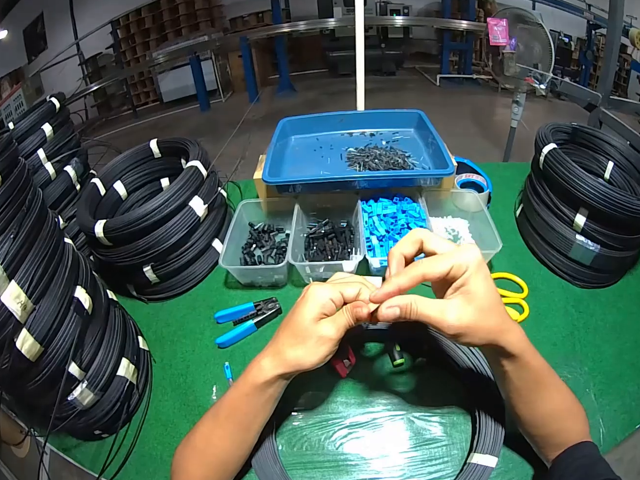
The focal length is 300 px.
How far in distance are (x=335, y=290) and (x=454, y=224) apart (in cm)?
39.4

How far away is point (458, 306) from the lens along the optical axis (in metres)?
0.205

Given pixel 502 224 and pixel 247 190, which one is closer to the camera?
pixel 502 224

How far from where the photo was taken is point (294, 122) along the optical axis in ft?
2.270

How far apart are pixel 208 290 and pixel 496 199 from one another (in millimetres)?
655

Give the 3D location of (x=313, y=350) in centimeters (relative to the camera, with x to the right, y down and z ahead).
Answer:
(-0.7, 9.5, 24.7)

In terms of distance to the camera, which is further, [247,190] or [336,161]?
[247,190]

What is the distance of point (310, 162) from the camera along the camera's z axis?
0.604 meters

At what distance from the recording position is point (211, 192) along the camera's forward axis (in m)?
0.530

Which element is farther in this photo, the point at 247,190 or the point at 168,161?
the point at 247,190

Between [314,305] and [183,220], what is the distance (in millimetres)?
325

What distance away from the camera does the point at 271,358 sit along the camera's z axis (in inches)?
9.95

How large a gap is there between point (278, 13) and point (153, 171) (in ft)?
12.611

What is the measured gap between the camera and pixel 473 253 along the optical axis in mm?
212

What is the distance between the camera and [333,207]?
0.579 meters

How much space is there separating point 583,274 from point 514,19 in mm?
1205

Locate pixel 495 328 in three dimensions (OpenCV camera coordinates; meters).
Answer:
(0.134, 0.071, 0.198)

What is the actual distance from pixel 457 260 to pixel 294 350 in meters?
0.155

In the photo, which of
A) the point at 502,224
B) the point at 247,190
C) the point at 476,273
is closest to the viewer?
the point at 476,273

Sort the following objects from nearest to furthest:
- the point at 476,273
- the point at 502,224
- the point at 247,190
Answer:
the point at 476,273 < the point at 502,224 < the point at 247,190

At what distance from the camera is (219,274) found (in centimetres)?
54.7

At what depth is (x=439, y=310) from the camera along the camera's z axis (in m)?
0.208

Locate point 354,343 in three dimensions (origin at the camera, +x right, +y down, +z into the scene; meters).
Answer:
(0.049, 0.153, 0.424)
